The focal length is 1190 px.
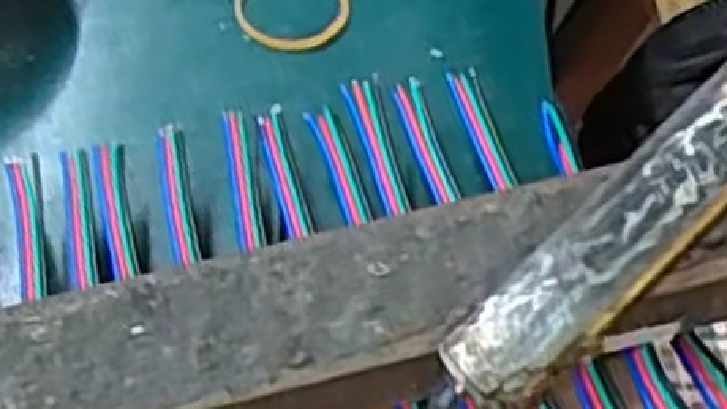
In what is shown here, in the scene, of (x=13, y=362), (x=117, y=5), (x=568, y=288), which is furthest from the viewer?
(x=117, y=5)

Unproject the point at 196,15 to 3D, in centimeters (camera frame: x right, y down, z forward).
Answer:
(-4.6, -5.2, 32.3)

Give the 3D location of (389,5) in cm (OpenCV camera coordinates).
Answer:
(0.7, -5.4, 32.6)

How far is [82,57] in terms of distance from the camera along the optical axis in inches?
12.23

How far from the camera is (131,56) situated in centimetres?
31.3

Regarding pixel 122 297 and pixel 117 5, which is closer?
pixel 122 297

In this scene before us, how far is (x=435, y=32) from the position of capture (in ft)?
1.054

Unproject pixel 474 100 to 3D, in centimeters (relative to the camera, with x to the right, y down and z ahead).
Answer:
(2.7, -2.5, 29.1)

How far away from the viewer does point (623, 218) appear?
17.7 centimetres

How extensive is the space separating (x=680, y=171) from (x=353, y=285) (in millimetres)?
75

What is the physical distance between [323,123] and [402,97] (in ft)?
0.066

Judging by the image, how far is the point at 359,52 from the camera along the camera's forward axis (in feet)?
1.036

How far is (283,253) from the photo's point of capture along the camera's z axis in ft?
0.765

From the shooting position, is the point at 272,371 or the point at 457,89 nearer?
the point at 272,371

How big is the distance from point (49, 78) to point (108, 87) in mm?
17

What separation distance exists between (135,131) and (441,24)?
88 mm

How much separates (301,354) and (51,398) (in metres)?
0.046

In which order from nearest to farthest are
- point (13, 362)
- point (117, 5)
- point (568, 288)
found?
point (568, 288), point (13, 362), point (117, 5)

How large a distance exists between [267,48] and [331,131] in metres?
0.039

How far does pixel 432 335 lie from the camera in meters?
0.225

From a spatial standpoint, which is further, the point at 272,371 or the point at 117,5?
the point at 117,5

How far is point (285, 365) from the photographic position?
21.9cm

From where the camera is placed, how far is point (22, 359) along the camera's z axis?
0.712 feet
